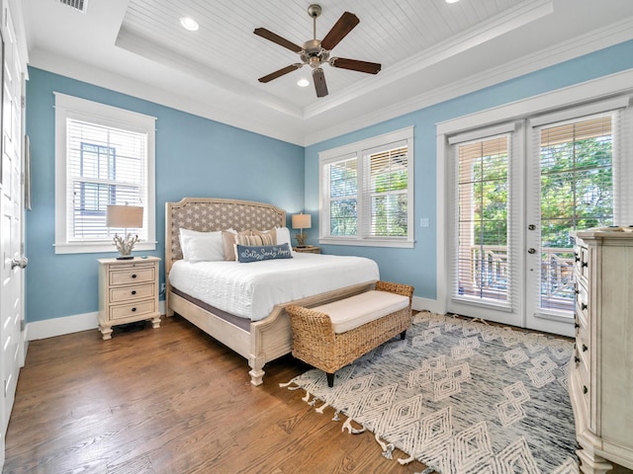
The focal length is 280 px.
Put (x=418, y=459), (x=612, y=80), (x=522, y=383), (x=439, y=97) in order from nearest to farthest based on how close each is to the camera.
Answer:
(x=418, y=459) → (x=522, y=383) → (x=612, y=80) → (x=439, y=97)

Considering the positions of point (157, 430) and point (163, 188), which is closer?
point (157, 430)

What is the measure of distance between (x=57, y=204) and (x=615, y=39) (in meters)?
5.47

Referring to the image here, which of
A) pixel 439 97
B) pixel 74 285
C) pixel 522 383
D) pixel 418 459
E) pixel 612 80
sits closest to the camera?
pixel 418 459

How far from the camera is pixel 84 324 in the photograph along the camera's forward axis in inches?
120

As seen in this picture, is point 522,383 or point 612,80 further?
point 612,80

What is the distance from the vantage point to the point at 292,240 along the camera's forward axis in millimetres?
5312

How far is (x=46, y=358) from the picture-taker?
236cm

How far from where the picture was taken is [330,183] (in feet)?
16.6

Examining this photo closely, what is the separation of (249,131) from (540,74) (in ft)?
12.3

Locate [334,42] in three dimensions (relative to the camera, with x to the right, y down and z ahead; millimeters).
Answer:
(141, -1498, 2186)

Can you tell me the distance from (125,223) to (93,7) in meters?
1.82

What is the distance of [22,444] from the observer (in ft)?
4.64

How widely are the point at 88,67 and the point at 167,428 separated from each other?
3.66 meters

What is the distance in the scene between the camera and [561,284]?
282 cm

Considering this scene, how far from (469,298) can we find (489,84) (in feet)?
8.14

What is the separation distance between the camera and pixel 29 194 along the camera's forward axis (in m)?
2.62

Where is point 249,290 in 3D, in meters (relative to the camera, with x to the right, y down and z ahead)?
(-0.49, 0.39, 2.06)

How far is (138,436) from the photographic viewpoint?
1486 mm

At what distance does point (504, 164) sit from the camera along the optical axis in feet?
10.4

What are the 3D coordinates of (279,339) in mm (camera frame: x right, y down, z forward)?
(-282, 780, 2160)

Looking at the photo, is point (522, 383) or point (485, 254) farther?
point (485, 254)

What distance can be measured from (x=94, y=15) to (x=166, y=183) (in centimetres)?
175
